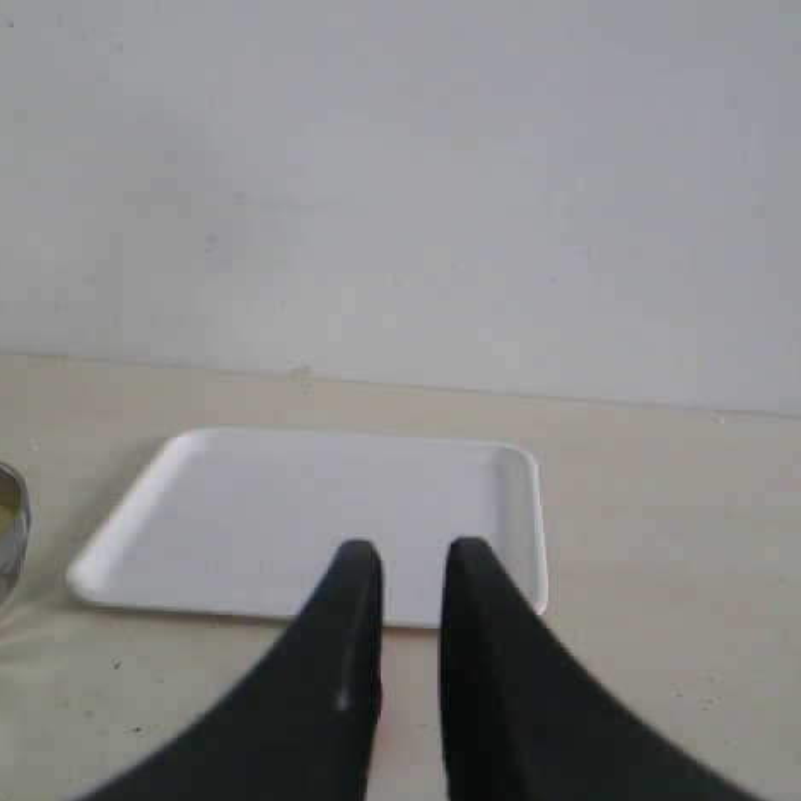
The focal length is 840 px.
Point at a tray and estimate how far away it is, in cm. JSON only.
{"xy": [231, 525], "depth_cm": 51.8}
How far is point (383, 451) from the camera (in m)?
0.601
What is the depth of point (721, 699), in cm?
39.8
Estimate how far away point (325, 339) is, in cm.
70.8
